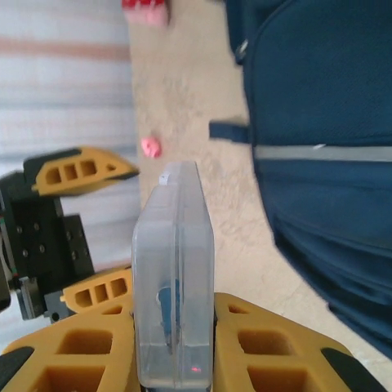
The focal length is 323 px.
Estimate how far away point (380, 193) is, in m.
0.176
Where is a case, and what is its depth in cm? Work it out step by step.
Position in the image: (173, 278)
Opposite edges: (132, 276), (213, 276)
Apparent size = 213 - 132 = 81 px
Real size ≈ 1.7 cm
Depth = focal length · real size / apparent size = 323 · 1.7 / 81 = 6.8 cm
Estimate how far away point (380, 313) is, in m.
0.195
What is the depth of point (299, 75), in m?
0.217
